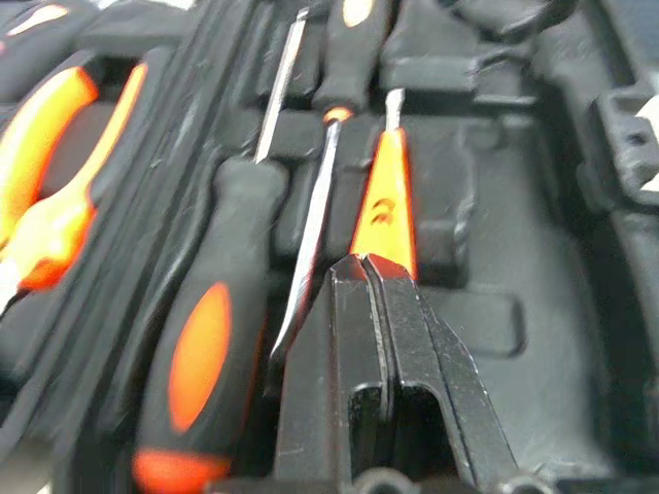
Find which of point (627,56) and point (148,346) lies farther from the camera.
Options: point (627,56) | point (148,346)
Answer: point (627,56)
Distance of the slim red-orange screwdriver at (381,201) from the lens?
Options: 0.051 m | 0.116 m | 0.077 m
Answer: 0.116 m
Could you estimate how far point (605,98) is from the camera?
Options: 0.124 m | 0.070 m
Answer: 0.124 m
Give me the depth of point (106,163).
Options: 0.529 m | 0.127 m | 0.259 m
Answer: 0.127 m
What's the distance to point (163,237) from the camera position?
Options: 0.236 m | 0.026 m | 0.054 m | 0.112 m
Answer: 0.112 m
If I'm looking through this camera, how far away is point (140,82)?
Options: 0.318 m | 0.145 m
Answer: 0.145 m
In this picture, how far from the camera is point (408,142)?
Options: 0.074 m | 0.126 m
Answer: 0.126 m
